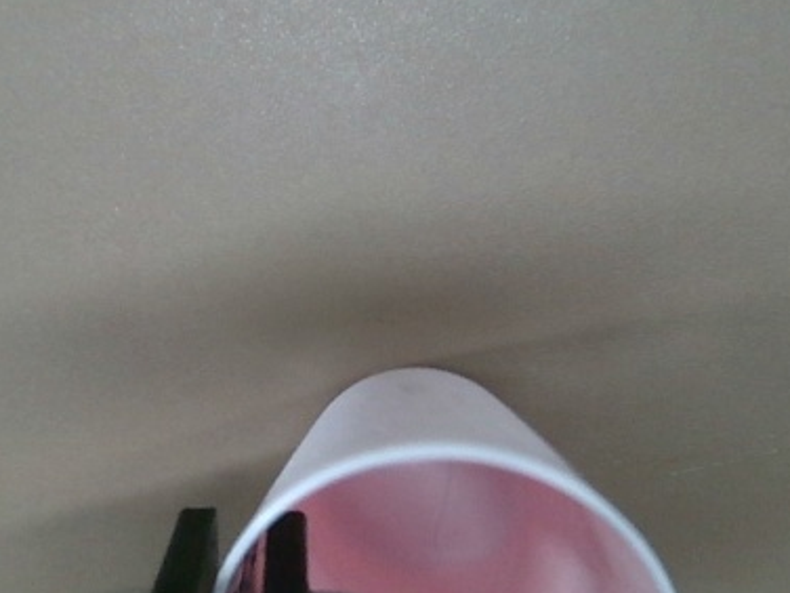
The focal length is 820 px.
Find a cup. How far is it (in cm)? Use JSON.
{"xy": [444, 512], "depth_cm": 20.5}
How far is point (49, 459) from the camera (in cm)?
21.4
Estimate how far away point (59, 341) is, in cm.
21.0
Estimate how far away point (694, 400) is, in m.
0.197
